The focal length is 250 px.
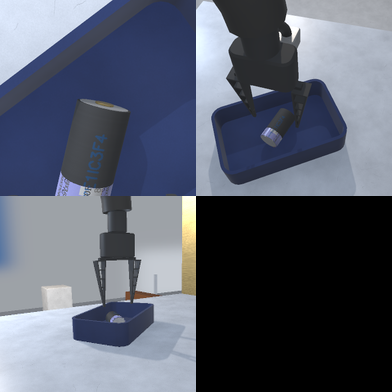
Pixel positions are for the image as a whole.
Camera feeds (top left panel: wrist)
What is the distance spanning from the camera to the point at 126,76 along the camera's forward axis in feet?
0.541

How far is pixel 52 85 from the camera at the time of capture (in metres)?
0.169

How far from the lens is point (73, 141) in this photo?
14.2 cm

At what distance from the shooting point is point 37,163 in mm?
174

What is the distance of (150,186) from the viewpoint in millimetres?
169

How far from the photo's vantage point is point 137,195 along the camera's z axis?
170 mm

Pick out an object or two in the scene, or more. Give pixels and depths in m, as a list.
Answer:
- battery (91, 156): 0.137 m
- tray (174, 141): 0.165 m

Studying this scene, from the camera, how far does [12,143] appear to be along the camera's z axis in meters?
0.175

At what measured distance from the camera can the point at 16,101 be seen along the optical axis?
0.540 ft
